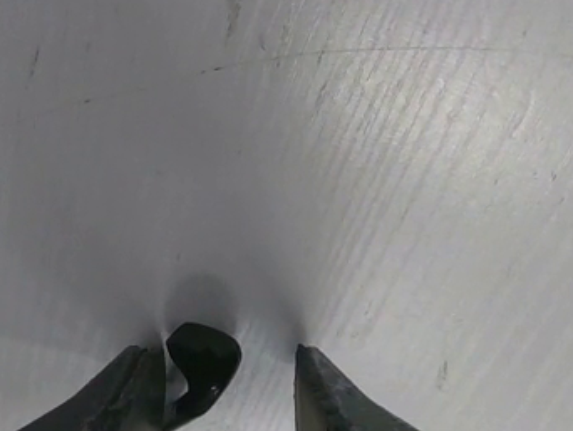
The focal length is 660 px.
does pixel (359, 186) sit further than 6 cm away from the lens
Yes

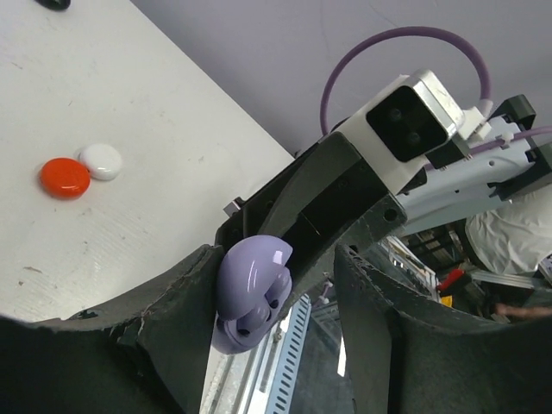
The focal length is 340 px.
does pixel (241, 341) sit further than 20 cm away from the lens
No

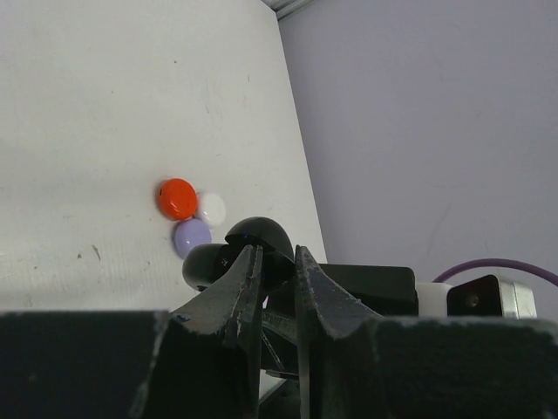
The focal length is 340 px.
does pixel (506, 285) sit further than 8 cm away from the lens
Yes

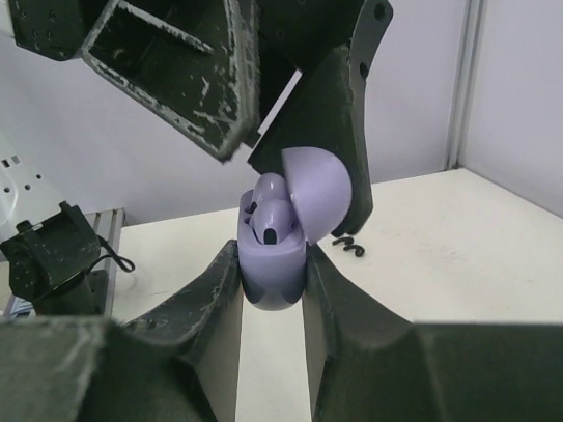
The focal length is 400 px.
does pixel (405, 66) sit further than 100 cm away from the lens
No

